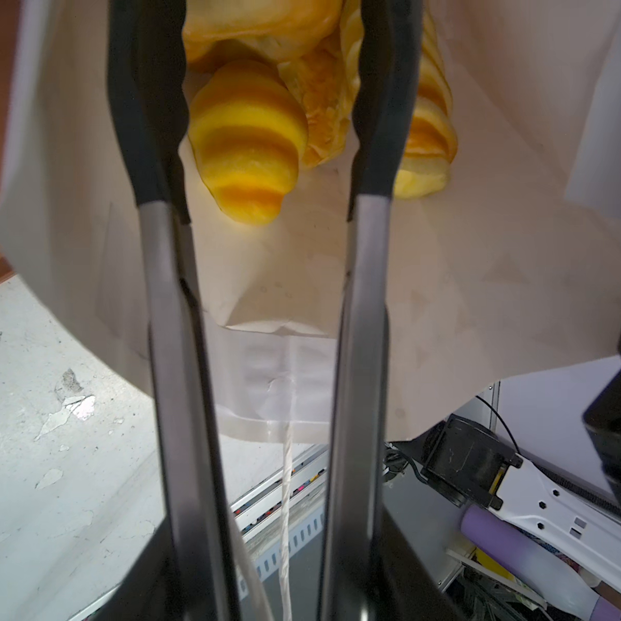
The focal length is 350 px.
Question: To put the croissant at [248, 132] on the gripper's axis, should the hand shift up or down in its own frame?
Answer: Up.

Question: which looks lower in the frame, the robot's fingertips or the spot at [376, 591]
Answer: The spot at [376, 591].

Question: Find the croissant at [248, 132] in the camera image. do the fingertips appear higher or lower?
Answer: Lower.

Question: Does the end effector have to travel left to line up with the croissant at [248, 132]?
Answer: Yes.

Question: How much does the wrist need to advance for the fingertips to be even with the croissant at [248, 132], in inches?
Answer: 5 in.

